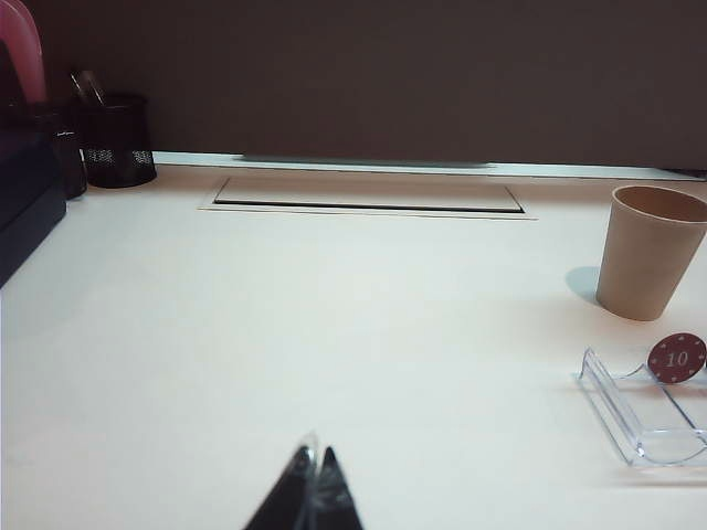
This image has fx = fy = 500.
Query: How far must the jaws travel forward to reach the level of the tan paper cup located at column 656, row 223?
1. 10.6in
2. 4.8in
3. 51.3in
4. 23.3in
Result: 1
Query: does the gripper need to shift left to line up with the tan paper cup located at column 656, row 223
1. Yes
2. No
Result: 2
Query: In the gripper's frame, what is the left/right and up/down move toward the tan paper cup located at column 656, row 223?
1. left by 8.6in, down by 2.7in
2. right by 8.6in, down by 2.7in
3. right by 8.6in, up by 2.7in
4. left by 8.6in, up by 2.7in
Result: 2
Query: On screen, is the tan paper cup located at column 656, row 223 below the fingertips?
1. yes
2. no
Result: 2
